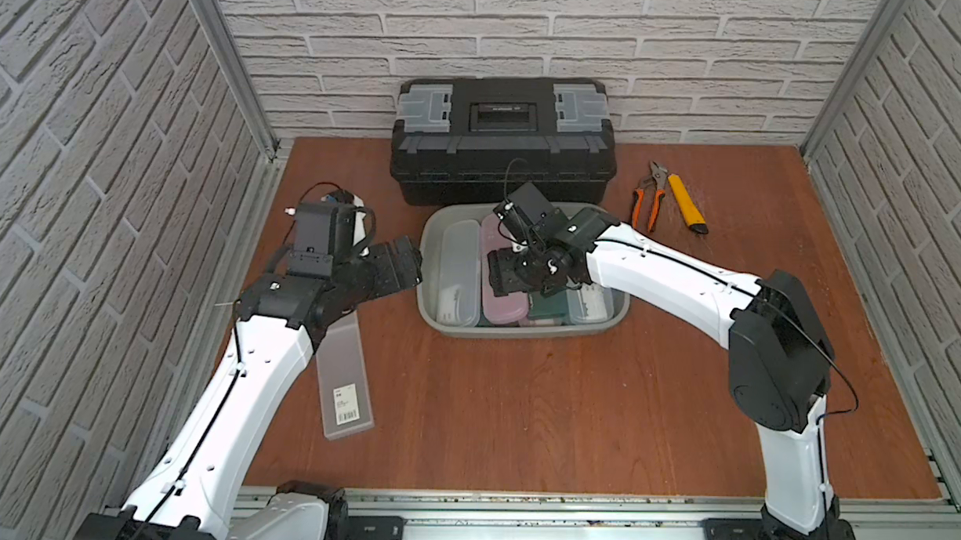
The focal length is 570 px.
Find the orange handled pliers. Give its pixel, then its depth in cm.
(657, 175), 117.1 cm
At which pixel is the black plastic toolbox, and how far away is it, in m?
(514, 138), 0.998 m
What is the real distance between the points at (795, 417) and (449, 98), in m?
0.772
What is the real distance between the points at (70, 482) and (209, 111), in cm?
61.3
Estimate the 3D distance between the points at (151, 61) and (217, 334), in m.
0.456
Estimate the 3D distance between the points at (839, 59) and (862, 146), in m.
0.174
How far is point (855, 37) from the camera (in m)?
1.061
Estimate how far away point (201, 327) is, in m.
1.013
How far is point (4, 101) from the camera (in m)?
0.608
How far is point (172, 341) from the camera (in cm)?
93.3
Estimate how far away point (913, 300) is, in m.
0.952
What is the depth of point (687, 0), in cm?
100.8
